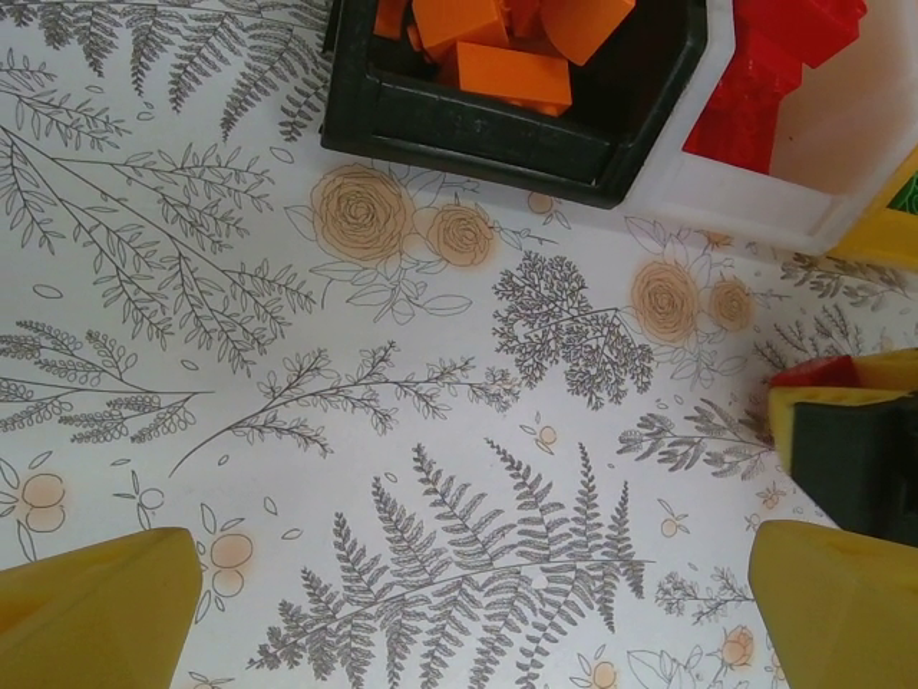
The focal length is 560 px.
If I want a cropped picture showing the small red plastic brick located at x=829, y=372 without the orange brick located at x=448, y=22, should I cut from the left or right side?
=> left
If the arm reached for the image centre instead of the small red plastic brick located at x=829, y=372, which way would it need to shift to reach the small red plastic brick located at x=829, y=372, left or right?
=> right
